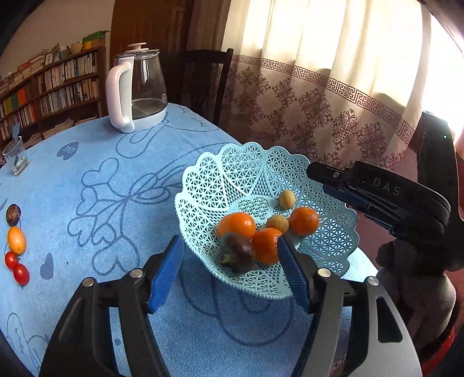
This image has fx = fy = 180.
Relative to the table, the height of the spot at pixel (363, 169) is 136 millimeters.
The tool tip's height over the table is 62 millimeters.
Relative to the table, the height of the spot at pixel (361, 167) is 136 millimeters.
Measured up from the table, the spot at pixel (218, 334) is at 0 millimeters.
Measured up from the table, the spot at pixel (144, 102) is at 57 millimeters.
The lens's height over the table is 178 millimeters.
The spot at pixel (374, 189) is 132 millimeters above the table.
